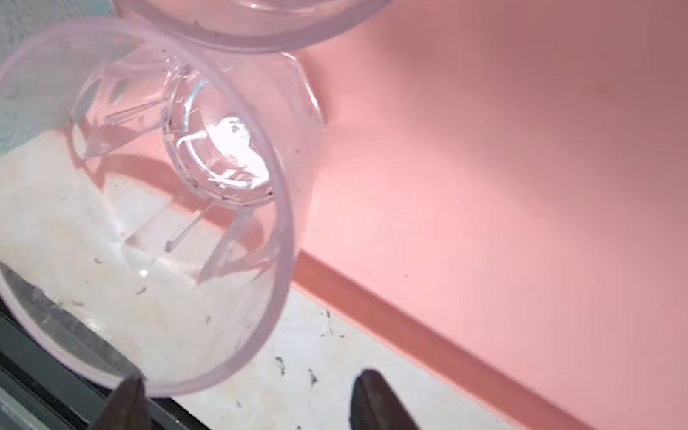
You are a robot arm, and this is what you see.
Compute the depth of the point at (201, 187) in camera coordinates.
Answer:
approximately 0.196 metres
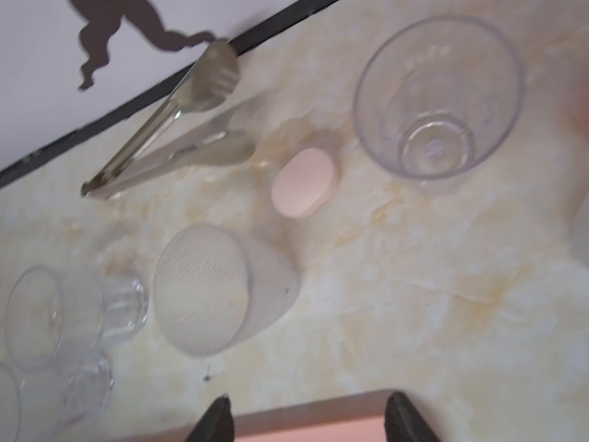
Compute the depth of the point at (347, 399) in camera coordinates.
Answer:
approximately 0.250 metres
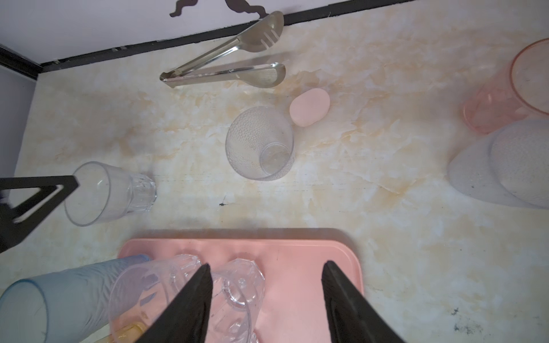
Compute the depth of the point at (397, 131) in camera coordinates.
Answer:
approximately 0.264 metres
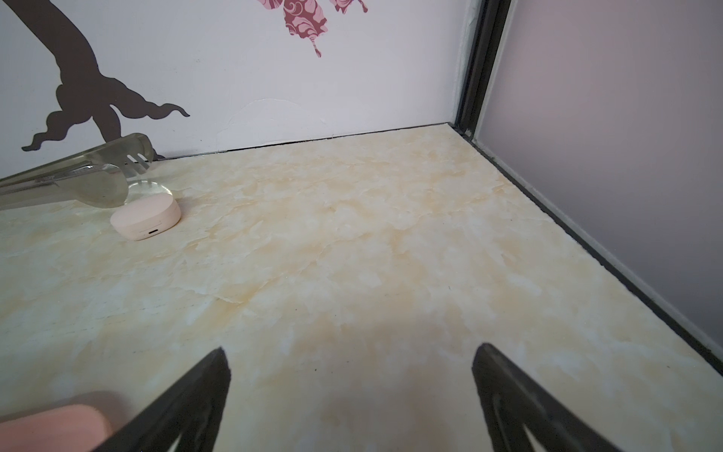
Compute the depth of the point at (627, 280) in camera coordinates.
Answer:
approximately 0.260 metres
